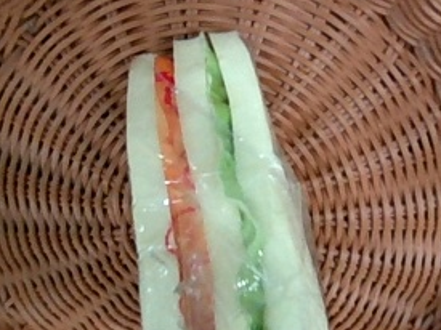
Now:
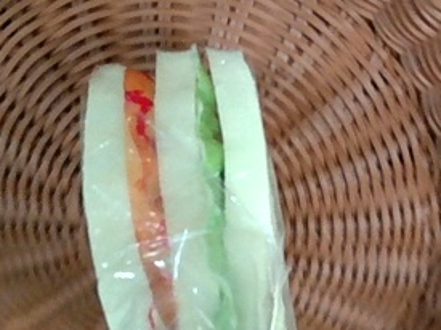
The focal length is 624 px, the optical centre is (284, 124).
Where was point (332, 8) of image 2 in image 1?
[348, 7]
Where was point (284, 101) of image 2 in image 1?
[307, 96]
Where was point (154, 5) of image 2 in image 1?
[183, 13]
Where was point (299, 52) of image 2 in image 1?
[319, 48]
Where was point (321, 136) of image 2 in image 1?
[344, 127]
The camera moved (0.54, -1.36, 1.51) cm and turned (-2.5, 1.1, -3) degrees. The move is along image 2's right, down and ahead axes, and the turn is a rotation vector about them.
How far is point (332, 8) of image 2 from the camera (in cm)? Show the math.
Match in image 1: (348, 7)
Lens distortion: small
Without the rotation = (348, 7) rotated by (2.5, -1.1, 3) degrees = (343, -18)
Disparity in y = -18 − 8 = -26 px
Pixels from centre = -18 − 124 = -142 px
Depth = (focal length × move down − pixels from centre × move ahead) / disparity = (624 × (-1.36) − (-142) × 1.51) / (-26) = (-848.64 − (-214.42)) / (-26) = -634.22 / (-26) = 24.4 cm
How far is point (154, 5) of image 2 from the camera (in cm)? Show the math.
Match in image 1: (183, 13)
Lens distortion: small
Without the rotation = (183, 13) rotated by (2.5, -1.1, 3) degrees = (176, -21)
Disparity in y = -21 − 5 = -26 px
Pixels from centre = -21 − 124 = -145 px
Depth = (focal length × move down − pixels from centre × move ahead) / disparity = (624 × (-1.36) − (-145) × 1.51) / (-26) = (-848.64 − (-218.95)) / (-26) = -629.69 / (-26) = 24.2 cm
